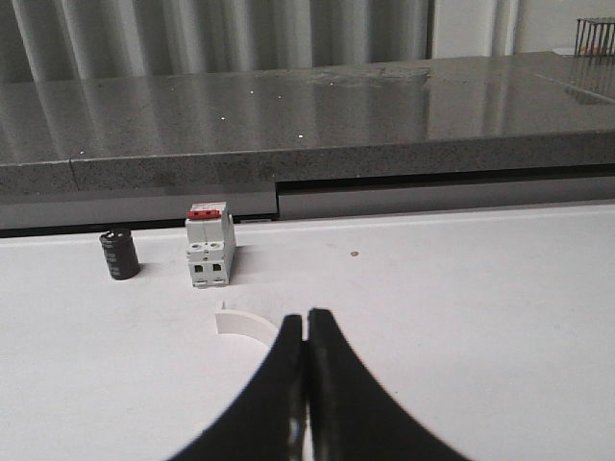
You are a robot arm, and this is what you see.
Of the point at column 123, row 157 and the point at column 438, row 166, the point at column 438, row 166 is lower.
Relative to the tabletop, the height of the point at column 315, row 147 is 9.7 centimetres.
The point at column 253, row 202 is 2.5 centimetres above the tabletop.
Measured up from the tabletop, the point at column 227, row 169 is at 7.9 centimetres.
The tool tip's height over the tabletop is 18.4 centimetres.
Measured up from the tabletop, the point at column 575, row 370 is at 0.0 centimetres.
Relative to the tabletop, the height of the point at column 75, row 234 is 0.0 centimetres.
